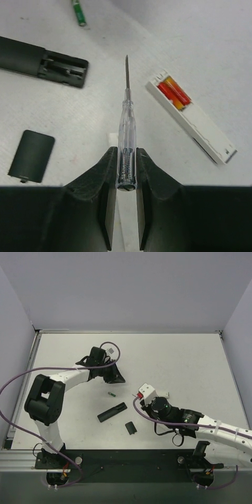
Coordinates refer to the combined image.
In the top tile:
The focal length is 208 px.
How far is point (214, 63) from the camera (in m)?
0.315
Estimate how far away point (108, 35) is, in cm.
28.6
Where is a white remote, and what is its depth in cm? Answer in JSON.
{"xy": [194, 118], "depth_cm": 27.0}
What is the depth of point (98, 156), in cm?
26.2
